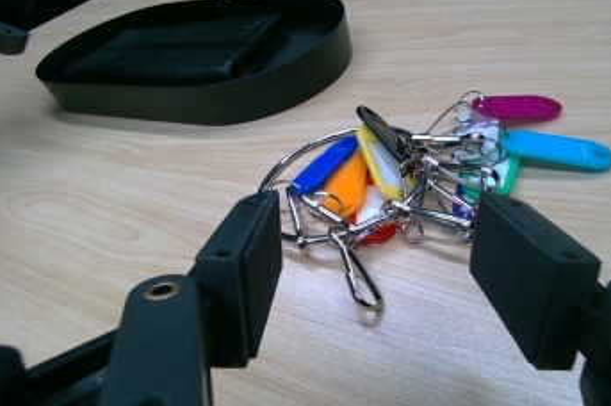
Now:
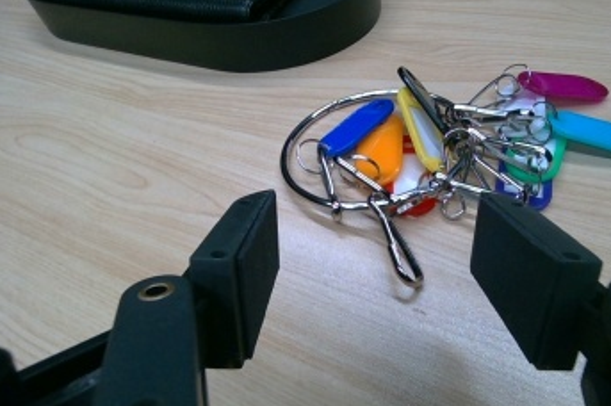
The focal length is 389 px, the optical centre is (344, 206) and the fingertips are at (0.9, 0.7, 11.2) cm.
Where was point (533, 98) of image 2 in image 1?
[487, 121]
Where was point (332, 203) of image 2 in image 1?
[297, 239]
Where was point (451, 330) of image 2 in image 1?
[409, 349]
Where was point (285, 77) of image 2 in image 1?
[264, 125]
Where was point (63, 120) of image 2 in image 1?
[68, 184]
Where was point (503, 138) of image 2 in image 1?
[455, 162]
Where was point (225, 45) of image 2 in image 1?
[208, 102]
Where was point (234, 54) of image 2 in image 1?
[218, 109]
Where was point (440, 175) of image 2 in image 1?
[395, 203]
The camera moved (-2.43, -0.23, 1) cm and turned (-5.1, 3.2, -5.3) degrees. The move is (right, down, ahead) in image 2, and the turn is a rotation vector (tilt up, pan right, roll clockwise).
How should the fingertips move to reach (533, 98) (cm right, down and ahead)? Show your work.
Same point in image 1: (487, 121)
Lens distortion: small
Without the rotation = (487, 121) rotated by (5.1, -3.2, 5.3) degrees = (474, 99)
Disparity in x = 474 - 533 = -59 px
Pixels from centre = 474 - 344 = 130 px
Depth = (focal length × move right - pixels from centre × move ahead) / disparity = (389 × (-2.43) - 130 × 1) / (-59) = (-945.27 - 130) / (-59) = -1075.27 / (-59) = 18.2 cm
Right of the camera = (x - centre x) × depth / focal length = (533 - 344) × 18.2 / 389 = 8.8 cm
Down from the camera = (y - centre y) × depth / focal length = (98 - 206) × 18.2 / 389 = -5.1 cm
Offset = (right, down, depth) - fingertips = (8.8, -5.1, 18.2) - (0.9, 0.7, 11.2) = (7.9, -5.8, 7.0) cm
If I closed now, would that point be between the fingertips? no
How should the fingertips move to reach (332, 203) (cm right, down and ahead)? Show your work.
Same point in image 1: (297, 239)
Lens distortion: small
Without the rotation = (297, 239) rotated by (5.1, -3.2, 5.3) degrees = (274, 199)
Disparity in x = 274 - 332 = -58 px
Pixels from centre = 274 - 344 = -70 px
Depth = (focal length × move right - pixels from centre × move ahead) / disparity = (389 × (-2.43) - (-70) × 1) / (-58) = (-945.27 - (-70)) / (-58) = -875.27 / (-58) = 15.1 cm
Right of the camera = (x - centre x) × depth / focal length = (332 - 344) × 15.1 / 389 = -0.5 cm
Down from the camera = (y - centre y) × depth / focal length = (203 - 206) × 15.1 / 389 = -0.1 cm
Offset = (right, down, depth) - fingertips = (-0.5, -0.1, 15.1) - (0.9, 0.7, 11.2) = (-1.4, -0.8, 3.9) cm
If I closed now, would that point be between the fingertips? no
